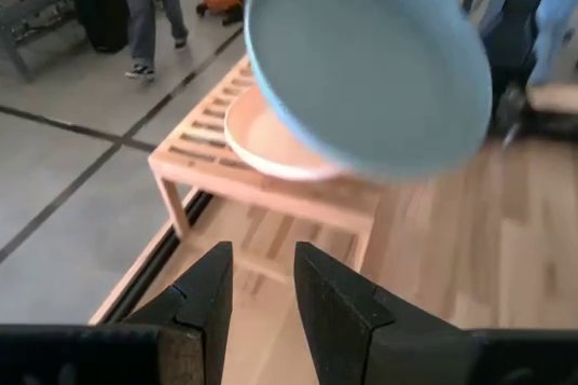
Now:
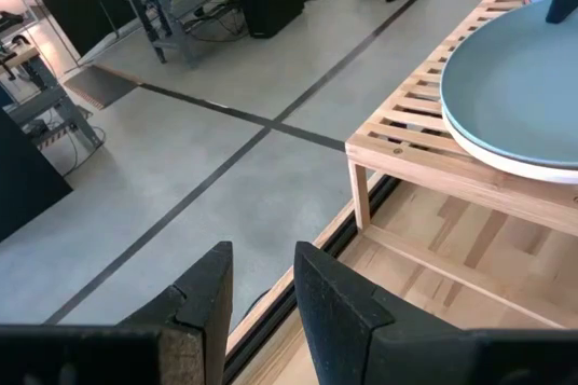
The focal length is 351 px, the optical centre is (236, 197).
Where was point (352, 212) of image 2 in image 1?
[172, 224]
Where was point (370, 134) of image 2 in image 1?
[170, 148]
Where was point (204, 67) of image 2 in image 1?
[42, 80]
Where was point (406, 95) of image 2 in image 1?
[202, 112]
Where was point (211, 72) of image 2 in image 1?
[52, 86]
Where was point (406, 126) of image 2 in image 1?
[200, 141]
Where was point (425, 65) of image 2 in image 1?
[222, 85]
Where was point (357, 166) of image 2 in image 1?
[164, 179]
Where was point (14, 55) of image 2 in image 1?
out of view
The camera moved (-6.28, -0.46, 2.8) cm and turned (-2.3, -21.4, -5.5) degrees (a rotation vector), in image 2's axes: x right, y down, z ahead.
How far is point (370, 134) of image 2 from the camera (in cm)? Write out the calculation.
Match in image 1: (170, 148)
Lens distortion: small
Without the rotation = (170, 148) rotated by (2.3, 21.4, 5.5) degrees = (308, 133)
Shift in x = 308 - 370 = -62 px
Pixels from centre = 308 - 236 = 72 px
Depth = (focal length · move right - pixels from centre · move ahead) / shift = (351 · (-6.28) - 72 · 2.8) / (-62) = (-2204.28 - 201.6) / (-62) = -2405.88 / (-62) = 38.8 cm
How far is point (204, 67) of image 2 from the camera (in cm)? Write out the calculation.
Match in image 1: (42, 80)
Lens distortion: small
Without the rotation = (42, 80) rotated by (2.3, 21.4, 5.5) degrees = (199, 68)
Shift in x = 199 - 204 = -5 px, too small to triangulate
Depth ≈ 341.8 cm
